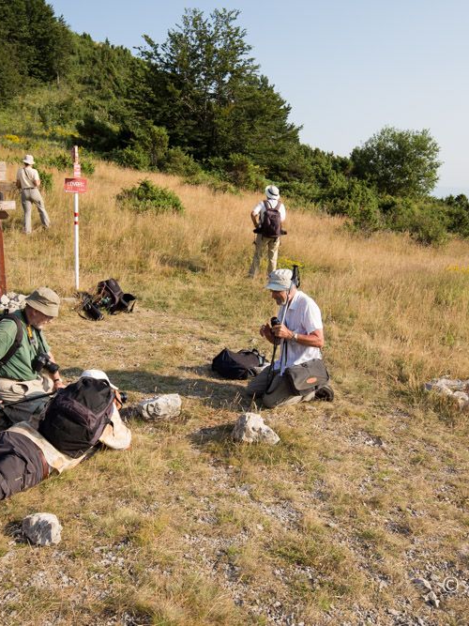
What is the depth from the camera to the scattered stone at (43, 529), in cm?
325.0
